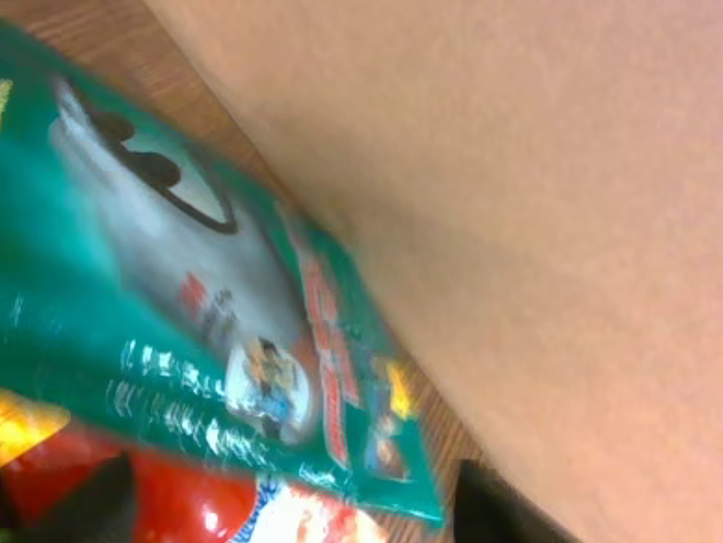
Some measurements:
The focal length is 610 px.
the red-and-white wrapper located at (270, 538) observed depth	21.0 centimeters
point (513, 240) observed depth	27.2 centimeters
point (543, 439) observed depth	33.2 centimeters
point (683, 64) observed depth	20.4 centimeters
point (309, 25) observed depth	25.7 centimeters
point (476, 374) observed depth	33.0 centimeters
